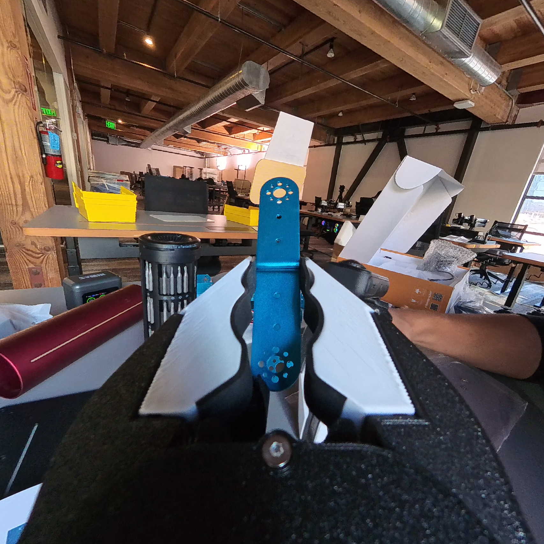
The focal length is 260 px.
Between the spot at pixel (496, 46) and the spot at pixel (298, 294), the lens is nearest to the spot at pixel (298, 294).
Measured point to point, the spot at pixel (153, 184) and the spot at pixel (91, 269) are one hundred thirty-eight centimetres apart.
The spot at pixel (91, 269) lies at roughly two hundred sixty-nine centimetres from the camera.
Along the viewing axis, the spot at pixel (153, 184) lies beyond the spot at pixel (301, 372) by one hundred seventy-one centimetres.
